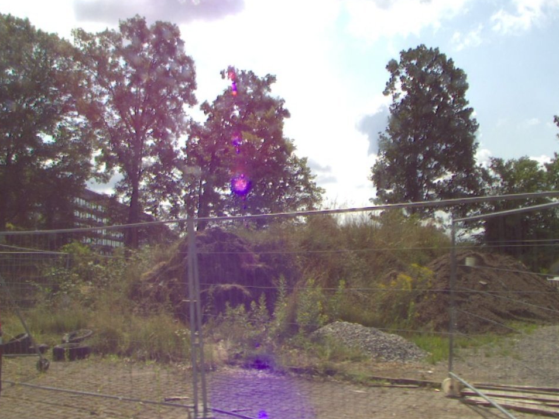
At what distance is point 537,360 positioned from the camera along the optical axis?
31.9 feet

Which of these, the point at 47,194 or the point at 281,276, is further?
the point at 47,194

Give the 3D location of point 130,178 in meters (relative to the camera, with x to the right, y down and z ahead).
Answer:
(-14.56, -2.89, 55.80)

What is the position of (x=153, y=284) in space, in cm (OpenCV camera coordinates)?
(-299, 170, 1331)

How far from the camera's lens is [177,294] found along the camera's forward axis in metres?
12.3

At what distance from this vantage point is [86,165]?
61.5m

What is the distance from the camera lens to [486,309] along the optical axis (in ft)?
50.1

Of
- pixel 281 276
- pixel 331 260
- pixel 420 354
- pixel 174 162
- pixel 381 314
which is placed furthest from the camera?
pixel 174 162

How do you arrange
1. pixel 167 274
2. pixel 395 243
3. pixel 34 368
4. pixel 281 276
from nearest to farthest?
1. pixel 34 368
2. pixel 281 276
3. pixel 167 274
4. pixel 395 243

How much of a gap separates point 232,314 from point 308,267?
126 inches

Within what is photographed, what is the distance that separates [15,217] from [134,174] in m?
13.2

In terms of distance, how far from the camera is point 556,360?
32.0 ft

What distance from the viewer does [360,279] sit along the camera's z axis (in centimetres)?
1388

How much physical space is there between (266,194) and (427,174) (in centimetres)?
1674

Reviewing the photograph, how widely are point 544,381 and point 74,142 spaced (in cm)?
5855

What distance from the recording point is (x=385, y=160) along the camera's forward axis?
57.3m

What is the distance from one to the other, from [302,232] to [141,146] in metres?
51.4

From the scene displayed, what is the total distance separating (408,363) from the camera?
8.96 meters

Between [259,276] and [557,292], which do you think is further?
[557,292]

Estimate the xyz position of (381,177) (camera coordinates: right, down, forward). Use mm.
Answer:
(9420, -2755, 54669)

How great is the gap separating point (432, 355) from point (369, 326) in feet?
8.27

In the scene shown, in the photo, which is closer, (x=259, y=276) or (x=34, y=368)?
(x=34, y=368)

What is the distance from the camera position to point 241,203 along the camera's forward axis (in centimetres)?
5424
